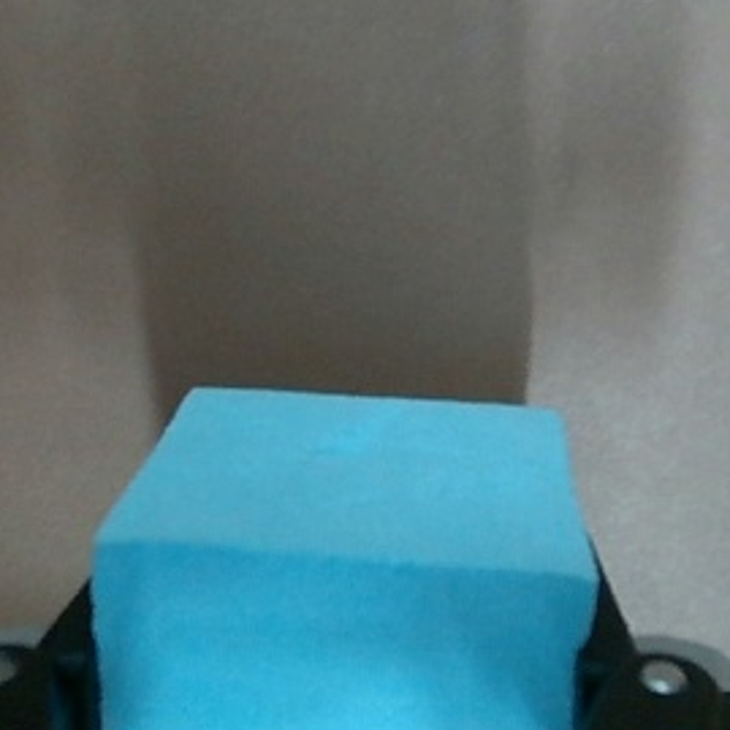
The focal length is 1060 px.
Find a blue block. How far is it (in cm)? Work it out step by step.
Location: (346, 584)
Edges: (96, 622), (587, 622)
Apparent span = 587 - 96 = 491 px
Real span ≈ 5.7 cm
Depth = focal length · real span / apparent span = 1060 · 5.7 / 491 = 12.3 cm
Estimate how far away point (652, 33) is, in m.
0.183
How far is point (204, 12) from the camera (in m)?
0.185
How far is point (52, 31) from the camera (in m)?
0.186
